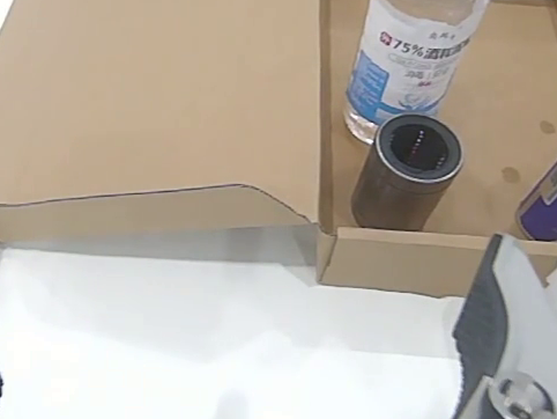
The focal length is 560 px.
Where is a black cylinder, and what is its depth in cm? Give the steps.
Pixel: (415, 160)
Endpoints: (367, 159), (444, 190)
Size in pixels = √((444 - 367)² + (190 - 159)²) = 83 px
True size ≈ 4.5 cm
Depth = focal length · true size / size in pixels = 560 · 4.5 / 83 = 30.4 cm
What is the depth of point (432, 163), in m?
0.329
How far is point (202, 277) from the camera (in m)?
0.355
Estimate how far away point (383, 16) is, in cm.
31.6
